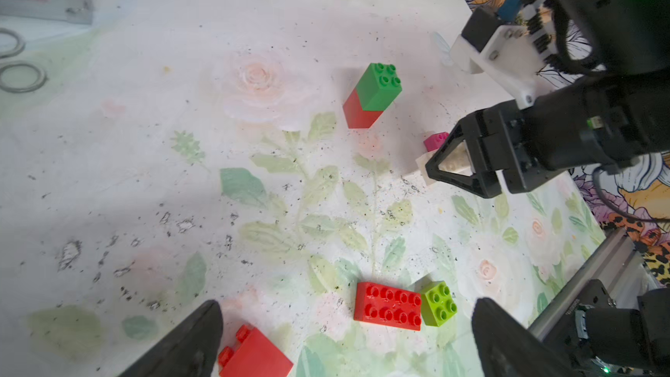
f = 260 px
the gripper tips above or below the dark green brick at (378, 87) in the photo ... below
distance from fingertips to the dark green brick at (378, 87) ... 0.224 m
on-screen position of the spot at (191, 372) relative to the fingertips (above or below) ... below
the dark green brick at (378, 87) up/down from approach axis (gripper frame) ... up: 0.036 m
